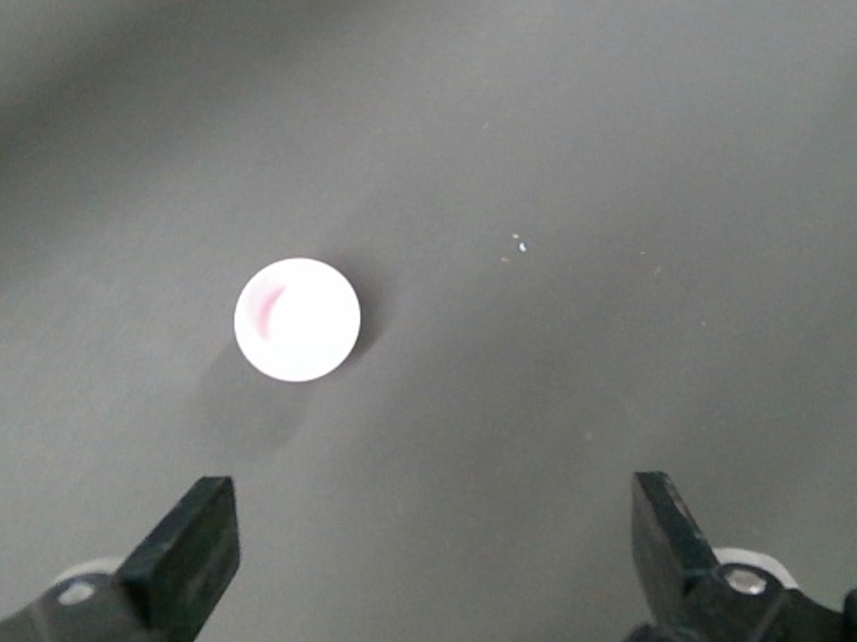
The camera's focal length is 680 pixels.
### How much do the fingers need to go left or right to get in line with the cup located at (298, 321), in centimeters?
12.3 left

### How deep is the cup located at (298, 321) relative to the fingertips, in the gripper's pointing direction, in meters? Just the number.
0.333

